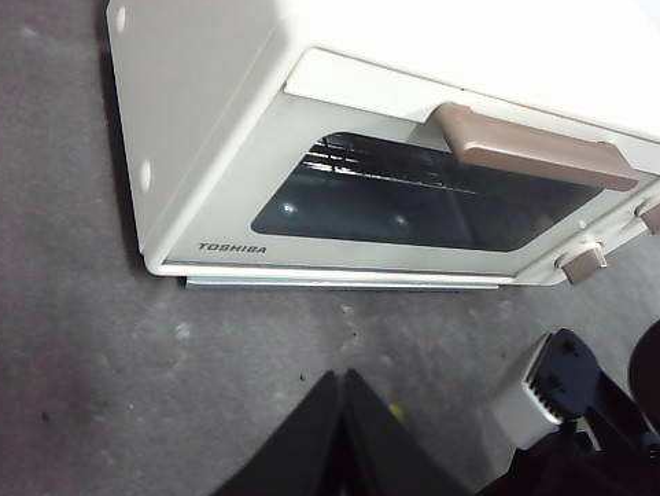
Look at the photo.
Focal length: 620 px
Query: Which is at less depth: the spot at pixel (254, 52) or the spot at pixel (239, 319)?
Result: The spot at pixel (254, 52).
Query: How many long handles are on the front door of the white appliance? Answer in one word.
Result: One
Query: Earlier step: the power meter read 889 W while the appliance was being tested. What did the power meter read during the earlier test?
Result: 889 W
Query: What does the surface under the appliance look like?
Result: Dark grey with small specks and marks
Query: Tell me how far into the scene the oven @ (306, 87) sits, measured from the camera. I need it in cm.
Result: 24.2 cm.
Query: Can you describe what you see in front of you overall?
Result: A white Toshiba toaster oven with a brownish handle and matching knobs sits on a dark grey surface, and its door is closed. Dark gripper parts show at the bottom of the view, and a black and white object with a ridged edge is at the lower right.
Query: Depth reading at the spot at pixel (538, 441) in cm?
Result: 28.0 cm.
